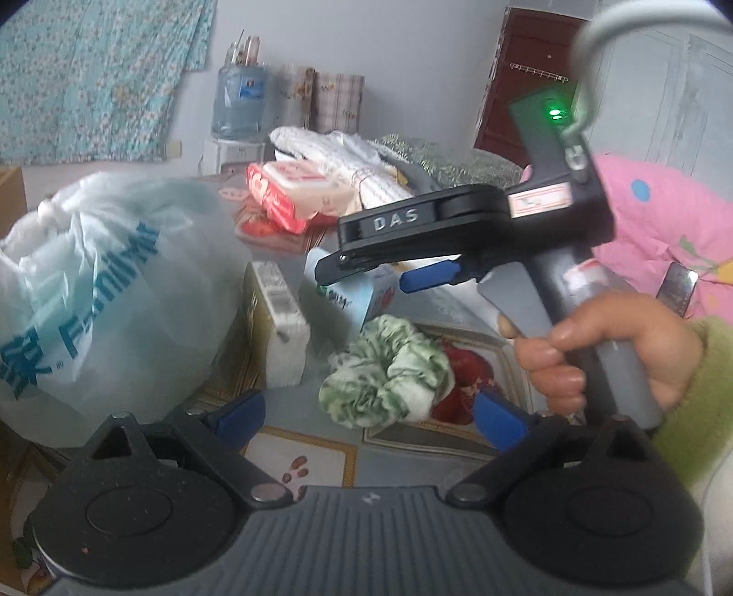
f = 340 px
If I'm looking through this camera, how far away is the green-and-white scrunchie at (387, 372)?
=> 21.9 cm
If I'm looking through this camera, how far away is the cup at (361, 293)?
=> 23.4 cm
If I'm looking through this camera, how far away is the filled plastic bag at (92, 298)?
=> 12.5 cm
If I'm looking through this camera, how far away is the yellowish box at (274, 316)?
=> 18.9 cm
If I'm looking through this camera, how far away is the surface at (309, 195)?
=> 40.2 cm
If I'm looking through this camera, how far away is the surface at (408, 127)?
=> 215.0 cm
